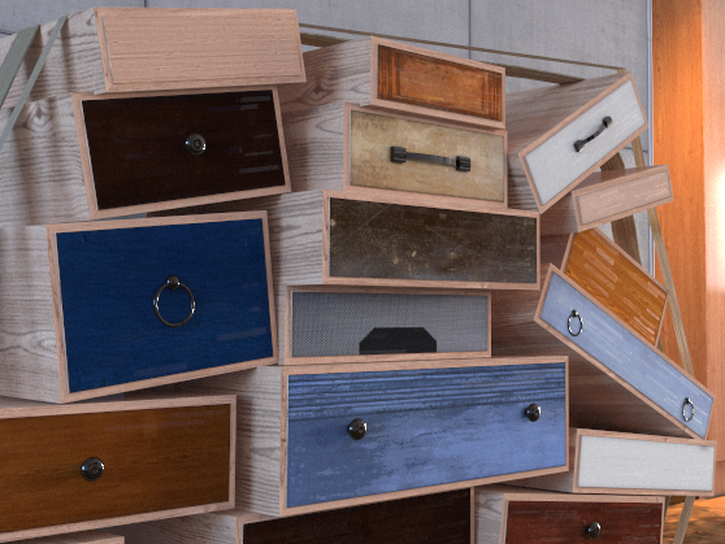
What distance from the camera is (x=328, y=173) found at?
6.29 ft

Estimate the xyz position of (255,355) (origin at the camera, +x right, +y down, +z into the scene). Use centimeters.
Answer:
(-17, 13, 186)

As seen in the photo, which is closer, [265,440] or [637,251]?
[265,440]

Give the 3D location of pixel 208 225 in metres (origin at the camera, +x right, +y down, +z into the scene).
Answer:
(-0.23, -0.07, 1.80)

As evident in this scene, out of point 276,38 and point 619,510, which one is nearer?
point 276,38

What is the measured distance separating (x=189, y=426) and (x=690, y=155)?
362 cm

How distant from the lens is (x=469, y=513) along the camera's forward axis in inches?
84.3

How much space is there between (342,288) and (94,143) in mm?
487

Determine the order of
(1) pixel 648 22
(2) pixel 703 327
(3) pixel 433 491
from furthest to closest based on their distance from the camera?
(2) pixel 703 327, (1) pixel 648 22, (3) pixel 433 491

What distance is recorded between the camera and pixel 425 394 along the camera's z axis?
6.60 ft

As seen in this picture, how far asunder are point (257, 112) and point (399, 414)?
0.56 metres

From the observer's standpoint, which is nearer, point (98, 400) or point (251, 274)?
point (98, 400)

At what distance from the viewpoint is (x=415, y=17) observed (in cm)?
305

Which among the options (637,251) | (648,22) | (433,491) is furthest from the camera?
(648,22)

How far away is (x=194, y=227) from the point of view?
1788mm

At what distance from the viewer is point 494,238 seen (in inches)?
81.9

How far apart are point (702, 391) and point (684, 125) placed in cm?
258

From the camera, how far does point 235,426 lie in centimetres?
183

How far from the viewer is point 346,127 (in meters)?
1.89

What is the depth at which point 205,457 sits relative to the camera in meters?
1.79

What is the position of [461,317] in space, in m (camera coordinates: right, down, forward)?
(0.18, 0.08, 2.14)

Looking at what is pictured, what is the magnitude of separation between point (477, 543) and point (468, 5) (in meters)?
1.62

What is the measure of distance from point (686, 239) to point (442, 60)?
10.4 ft
